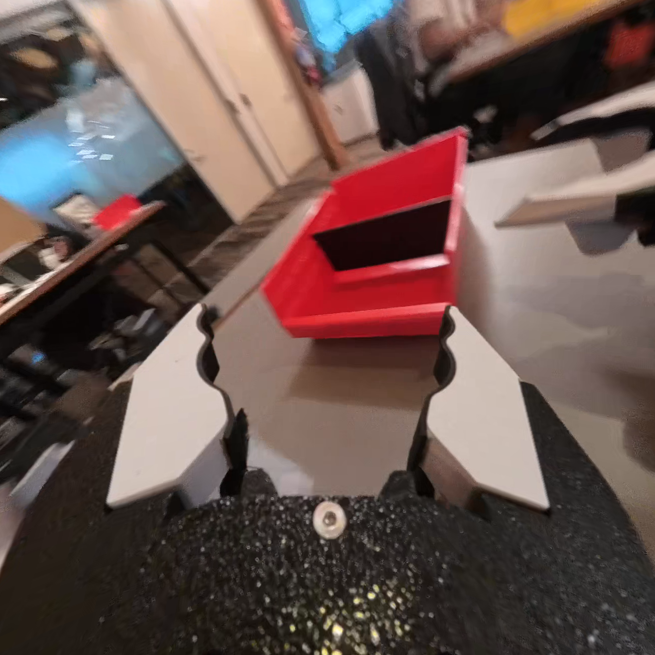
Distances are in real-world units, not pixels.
How far do you reckon pixel <86, 166> is from pixel <547, 66>?
=> 3.92 m
Please compute the straight-line distance between pixel <60, 124> and pixel <197, 322>.
=> 4.19 m
Looking at this photo, what's the depth of pixel <547, 66>?
=> 1.19 m
What's the camera depth reading for pixel <197, 322>?
=> 0.11 m
Can you estimate how far pixel <179, 279> is from pixel <32, 205>?
=> 1.41 m
